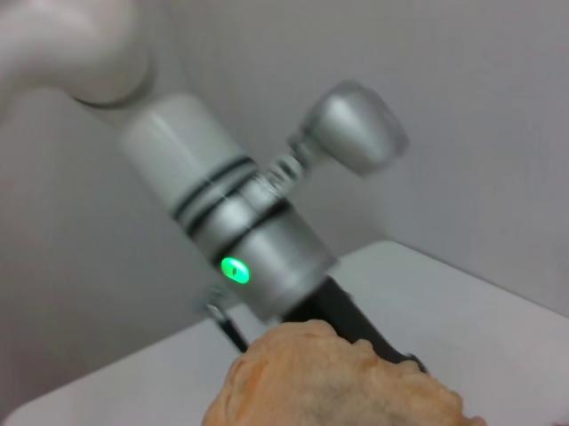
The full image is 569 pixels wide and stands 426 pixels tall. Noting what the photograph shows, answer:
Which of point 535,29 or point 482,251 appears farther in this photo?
point 482,251

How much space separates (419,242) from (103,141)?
57.3 cm

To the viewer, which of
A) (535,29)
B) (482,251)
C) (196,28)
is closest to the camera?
(535,29)

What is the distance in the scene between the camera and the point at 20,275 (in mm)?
1075

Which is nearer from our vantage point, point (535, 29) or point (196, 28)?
point (535, 29)

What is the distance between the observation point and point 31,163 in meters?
0.954

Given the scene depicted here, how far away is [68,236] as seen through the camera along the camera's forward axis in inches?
41.18

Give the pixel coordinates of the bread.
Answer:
[332, 383]

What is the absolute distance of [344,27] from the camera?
670mm

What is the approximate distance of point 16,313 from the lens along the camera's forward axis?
1.124 meters

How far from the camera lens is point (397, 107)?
0.661 m

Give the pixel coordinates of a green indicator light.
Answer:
(234, 268)

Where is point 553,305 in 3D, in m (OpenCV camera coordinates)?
(0.279, 0.097, 0.578)

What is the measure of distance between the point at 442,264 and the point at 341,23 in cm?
34.0

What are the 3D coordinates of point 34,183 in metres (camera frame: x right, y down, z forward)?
(-0.459, -0.056, 0.974)

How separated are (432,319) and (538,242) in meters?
0.142

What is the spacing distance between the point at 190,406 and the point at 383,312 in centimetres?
24.8

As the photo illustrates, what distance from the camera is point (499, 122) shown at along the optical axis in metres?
0.548

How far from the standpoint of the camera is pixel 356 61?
683 mm
